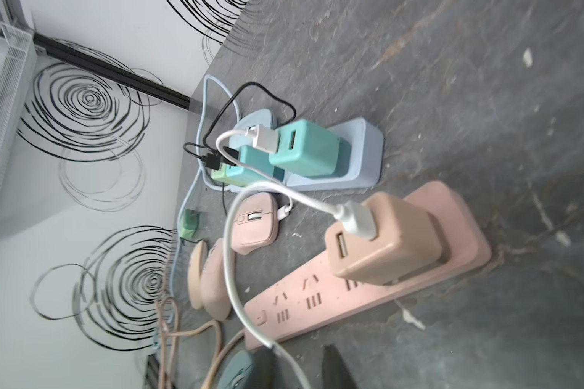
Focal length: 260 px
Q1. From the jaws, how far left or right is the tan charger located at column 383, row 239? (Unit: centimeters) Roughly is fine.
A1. 3 centimeters to the right or so.

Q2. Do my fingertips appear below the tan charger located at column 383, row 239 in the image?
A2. Yes.

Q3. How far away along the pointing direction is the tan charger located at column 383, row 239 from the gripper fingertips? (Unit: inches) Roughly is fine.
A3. 1 inch in the pointing direction.

